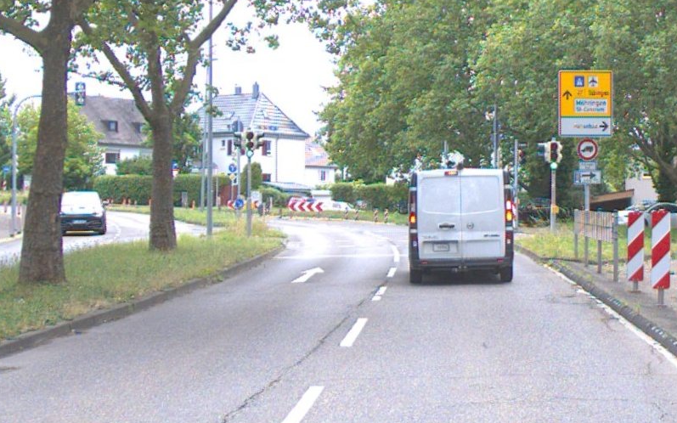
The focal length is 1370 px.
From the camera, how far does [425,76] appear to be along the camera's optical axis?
74.2 meters

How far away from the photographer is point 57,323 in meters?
16.4

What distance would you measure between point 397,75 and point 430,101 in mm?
8158

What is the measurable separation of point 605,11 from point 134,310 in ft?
118

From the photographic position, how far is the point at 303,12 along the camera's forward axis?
37247mm

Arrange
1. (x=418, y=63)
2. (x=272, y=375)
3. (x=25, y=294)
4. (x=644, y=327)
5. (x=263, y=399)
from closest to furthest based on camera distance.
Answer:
(x=263, y=399), (x=272, y=375), (x=644, y=327), (x=25, y=294), (x=418, y=63)

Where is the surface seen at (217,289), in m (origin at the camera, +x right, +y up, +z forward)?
(-2.10, -1.30, 24.56)

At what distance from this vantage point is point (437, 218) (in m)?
23.3

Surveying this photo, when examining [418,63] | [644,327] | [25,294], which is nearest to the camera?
[644,327]

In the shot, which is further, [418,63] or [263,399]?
[418,63]

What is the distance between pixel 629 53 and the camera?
6223 cm

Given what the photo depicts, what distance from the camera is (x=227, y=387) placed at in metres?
11.5

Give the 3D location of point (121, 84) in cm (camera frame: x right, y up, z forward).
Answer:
(-470, 264, 3062)

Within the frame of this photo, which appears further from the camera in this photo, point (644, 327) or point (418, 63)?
point (418, 63)

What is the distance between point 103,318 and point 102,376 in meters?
5.58

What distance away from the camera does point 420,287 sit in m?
23.4

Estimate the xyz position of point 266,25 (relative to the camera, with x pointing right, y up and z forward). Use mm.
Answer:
(-1978, 4921, 38532)

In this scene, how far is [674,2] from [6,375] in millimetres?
42963

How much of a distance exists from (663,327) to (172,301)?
899 centimetres

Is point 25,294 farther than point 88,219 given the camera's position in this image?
No

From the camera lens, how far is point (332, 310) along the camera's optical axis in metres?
19.1

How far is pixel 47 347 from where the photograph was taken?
15199 millimetres

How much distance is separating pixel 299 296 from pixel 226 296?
4.56ft
